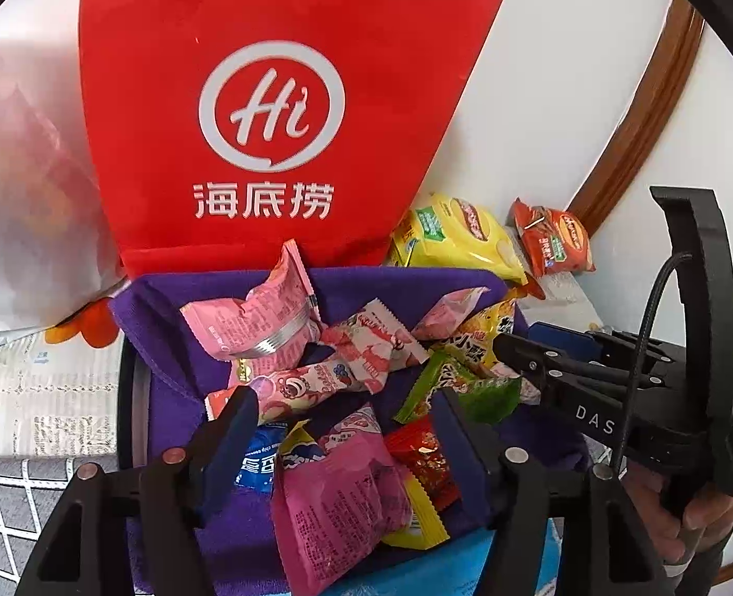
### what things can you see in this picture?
there's a big red bag with white writing, lots of colourful snack packets, a purple cloth, a whitish plastic bag, a curved brown piece, a black gripper and part of a hand.

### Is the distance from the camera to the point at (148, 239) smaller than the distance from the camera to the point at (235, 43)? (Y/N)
N

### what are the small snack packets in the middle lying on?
the snack packets are lying on purple cloth.

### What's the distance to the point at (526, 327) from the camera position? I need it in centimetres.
29.3

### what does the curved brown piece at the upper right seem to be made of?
wood

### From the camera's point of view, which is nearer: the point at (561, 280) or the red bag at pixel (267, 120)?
red bag at pixel (267, 120)

